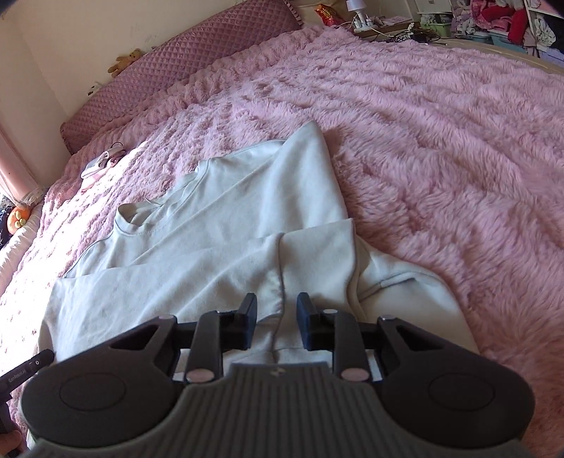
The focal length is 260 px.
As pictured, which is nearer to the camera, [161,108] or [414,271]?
[414,271]

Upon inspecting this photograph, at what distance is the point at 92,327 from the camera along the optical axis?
0.226 meters

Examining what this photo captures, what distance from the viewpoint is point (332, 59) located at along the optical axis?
0.659m

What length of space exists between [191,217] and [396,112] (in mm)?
274

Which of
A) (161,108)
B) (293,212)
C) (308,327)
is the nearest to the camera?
(308,327)

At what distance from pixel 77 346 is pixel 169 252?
6.29 inches

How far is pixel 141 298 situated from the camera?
22.7 centimetres

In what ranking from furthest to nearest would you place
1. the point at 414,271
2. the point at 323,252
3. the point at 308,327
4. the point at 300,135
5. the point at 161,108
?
1. the point at 161,108
2. the point at 300,135
3. the point at 323,252
4. the point at 414,271
5. the point at 308,327

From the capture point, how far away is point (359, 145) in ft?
0.802

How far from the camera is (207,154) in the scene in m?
0.435

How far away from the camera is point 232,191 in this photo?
29.3 cm

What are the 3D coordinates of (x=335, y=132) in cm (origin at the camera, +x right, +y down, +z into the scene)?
(6.5, -12.1, 28.8)

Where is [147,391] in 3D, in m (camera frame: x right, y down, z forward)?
(-0.030, 0.036, 0.048)

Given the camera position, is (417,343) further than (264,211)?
No

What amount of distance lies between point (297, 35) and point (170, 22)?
3.867 feet

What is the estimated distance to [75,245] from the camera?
1.602 ft

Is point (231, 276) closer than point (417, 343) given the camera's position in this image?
No

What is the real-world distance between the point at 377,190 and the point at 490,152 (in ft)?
0.367

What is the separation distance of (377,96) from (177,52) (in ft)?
6.005

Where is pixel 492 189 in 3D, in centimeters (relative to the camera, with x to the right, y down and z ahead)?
(15.2, -3.4, 14.1)

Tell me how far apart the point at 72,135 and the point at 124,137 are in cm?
86.7

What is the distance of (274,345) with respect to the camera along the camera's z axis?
0.464ft

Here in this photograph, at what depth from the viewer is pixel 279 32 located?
4.740ft
